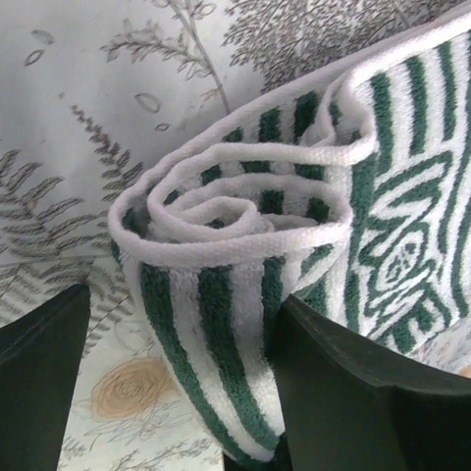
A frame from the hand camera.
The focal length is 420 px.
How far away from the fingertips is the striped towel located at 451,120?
About 126mm
